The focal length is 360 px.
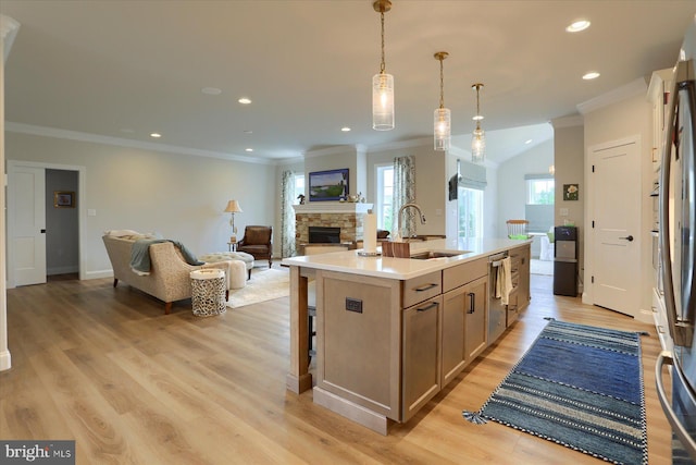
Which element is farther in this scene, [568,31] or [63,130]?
[63,130]

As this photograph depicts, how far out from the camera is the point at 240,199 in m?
8.93

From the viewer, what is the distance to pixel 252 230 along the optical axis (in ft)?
26.8

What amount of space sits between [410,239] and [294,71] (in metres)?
2.27

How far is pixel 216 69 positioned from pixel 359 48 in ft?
4.82

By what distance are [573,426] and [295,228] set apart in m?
7.53

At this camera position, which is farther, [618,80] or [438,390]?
[618,80]

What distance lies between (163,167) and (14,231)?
105 inches

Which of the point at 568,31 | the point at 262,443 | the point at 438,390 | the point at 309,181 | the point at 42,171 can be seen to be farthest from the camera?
the point at 309,181

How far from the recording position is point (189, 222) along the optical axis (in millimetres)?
7969

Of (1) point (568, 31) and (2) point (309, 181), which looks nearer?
(1) point (568, 31)

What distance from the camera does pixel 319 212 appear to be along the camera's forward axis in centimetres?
811

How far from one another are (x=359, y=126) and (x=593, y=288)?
4122 millimetres

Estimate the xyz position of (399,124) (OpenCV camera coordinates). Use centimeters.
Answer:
(83, -174, 582)

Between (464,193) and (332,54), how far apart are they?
5.73 m

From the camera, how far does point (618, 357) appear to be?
2.94 metres

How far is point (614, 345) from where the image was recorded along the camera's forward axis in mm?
3205

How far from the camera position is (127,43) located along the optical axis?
9.89ft

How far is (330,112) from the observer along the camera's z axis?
517 cm

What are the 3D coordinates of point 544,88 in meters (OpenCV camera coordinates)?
(2.25, -1.64, 4.14)

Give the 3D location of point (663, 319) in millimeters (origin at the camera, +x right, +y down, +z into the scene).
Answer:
(2515, 693, 2875)

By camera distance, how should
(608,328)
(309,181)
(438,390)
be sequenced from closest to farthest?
(438,390)
(608,328)
(309,181)

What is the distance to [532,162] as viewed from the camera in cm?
987
